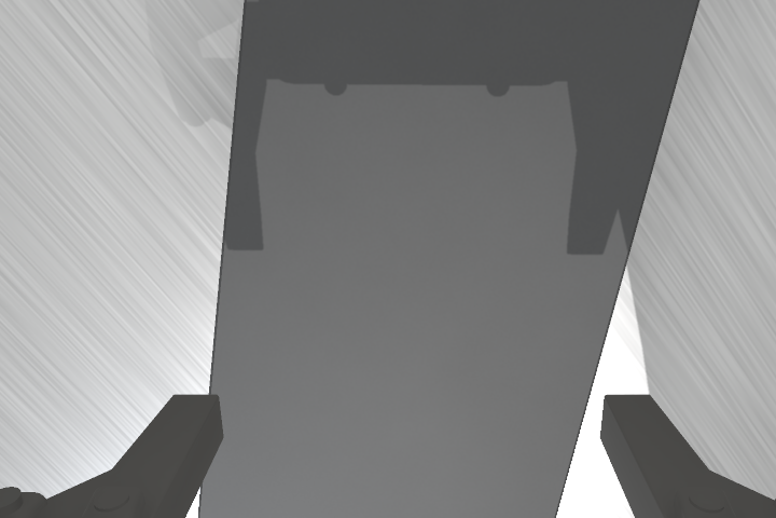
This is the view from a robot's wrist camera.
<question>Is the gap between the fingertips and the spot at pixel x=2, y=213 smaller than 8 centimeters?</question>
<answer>No</answer>
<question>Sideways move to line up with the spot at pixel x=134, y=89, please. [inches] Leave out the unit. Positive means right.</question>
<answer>-2.9</answer>
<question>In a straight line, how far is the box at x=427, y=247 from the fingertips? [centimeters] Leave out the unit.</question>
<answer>4.8</answer>
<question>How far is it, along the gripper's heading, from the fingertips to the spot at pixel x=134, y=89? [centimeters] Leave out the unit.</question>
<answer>7.1</answer>
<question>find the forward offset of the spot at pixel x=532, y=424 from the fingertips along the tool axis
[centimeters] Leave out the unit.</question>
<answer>4.1</answer>
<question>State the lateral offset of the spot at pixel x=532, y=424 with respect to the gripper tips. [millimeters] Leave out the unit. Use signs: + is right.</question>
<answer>+31</answer>
